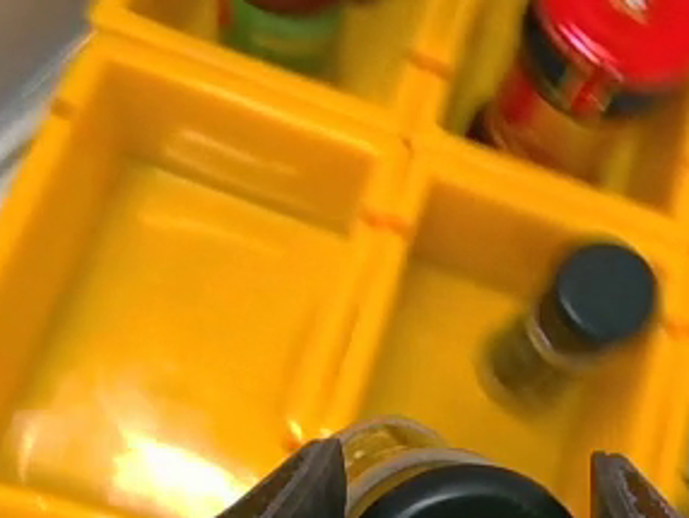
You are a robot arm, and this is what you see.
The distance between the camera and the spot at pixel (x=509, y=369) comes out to 37.9 centimetres.
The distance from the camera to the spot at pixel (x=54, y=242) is 36.9 centimetres.
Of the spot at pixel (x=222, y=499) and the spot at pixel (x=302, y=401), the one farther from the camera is the spot at pixel (x=222, y=499).
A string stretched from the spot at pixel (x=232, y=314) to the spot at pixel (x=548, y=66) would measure 16.5 centimetres.
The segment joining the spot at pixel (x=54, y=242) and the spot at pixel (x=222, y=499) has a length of 11.5 centimetres.
